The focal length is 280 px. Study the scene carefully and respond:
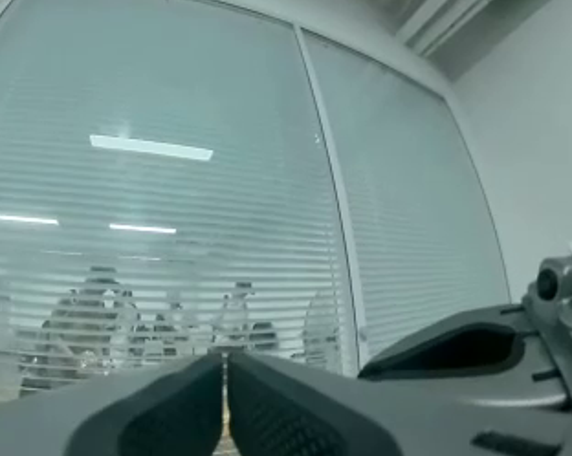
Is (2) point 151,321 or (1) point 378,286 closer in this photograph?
(2) point 151,321

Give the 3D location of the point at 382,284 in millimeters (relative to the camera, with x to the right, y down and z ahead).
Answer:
(274, 159, 783)

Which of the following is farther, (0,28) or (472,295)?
(472,295)

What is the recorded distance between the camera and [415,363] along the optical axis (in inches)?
6.54

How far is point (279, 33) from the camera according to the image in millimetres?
964

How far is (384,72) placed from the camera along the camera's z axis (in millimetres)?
1260

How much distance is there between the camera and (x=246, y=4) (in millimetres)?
923

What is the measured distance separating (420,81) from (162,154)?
1529 mm

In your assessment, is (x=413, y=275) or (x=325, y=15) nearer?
(x=413, y=275)

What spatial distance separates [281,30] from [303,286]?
988mm

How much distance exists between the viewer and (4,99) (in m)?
0.408

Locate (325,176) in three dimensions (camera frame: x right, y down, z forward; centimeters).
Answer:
(11.6, -14.8, 80.6)

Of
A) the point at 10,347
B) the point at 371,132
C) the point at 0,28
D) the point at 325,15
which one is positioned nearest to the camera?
the point at 10,347

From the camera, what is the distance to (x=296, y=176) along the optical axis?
75.3 centimetres

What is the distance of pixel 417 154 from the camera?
3.685 feet

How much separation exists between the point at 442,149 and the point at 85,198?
1462 millimetres

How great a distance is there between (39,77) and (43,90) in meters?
0.051

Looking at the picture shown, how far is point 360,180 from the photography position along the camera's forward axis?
873 mm

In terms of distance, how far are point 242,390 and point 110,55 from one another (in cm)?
86.4

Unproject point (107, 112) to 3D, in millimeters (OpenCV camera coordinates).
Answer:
(-417, -283, 540)

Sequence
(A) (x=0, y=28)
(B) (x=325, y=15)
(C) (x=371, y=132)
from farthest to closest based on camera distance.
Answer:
(B) (x=325, y=15), (C) (x=371, y=132), (A) (x=0, y=28)

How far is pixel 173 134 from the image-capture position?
2.004 feet

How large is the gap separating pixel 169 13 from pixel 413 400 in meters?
1.108
